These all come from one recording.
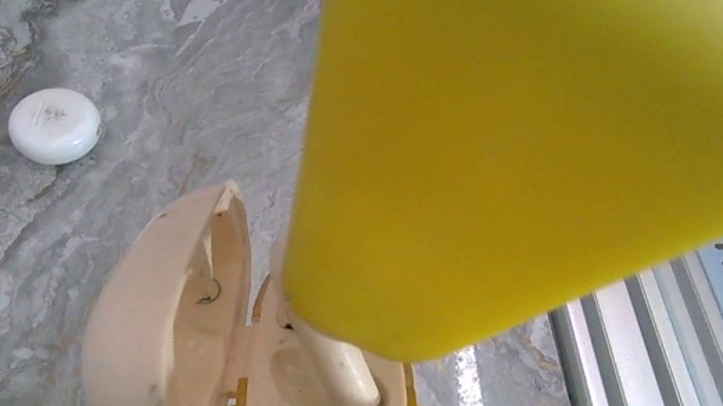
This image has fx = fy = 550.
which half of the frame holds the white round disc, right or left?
Left
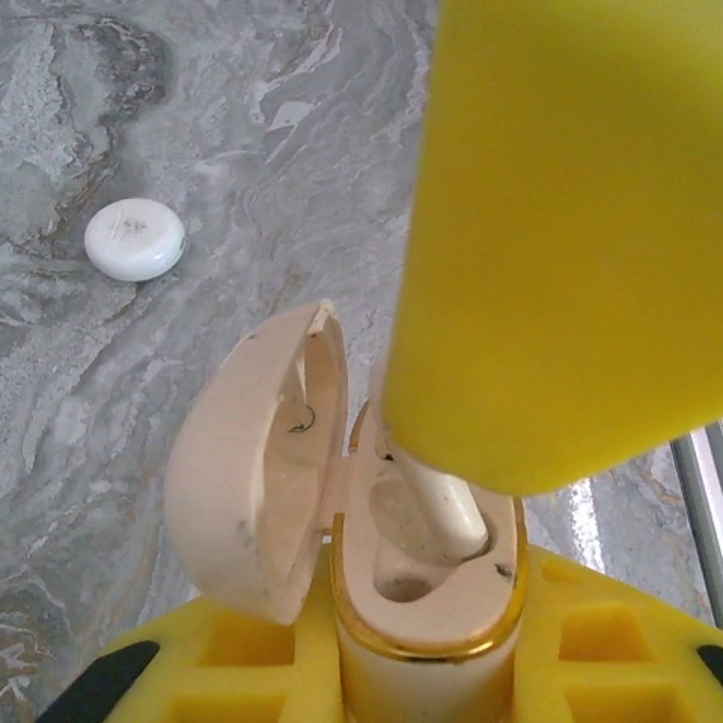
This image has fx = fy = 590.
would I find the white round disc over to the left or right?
Left
